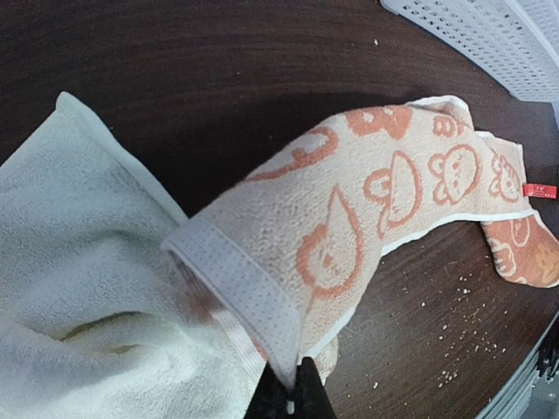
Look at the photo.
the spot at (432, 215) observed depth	18.9 cm
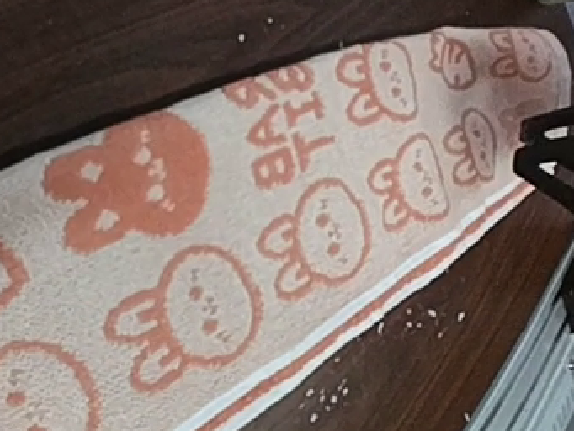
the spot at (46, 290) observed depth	17.9 cm
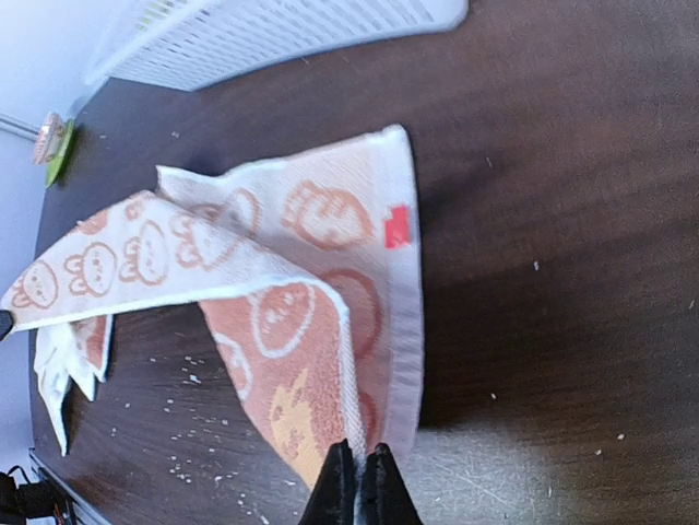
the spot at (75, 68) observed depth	50.8 cm
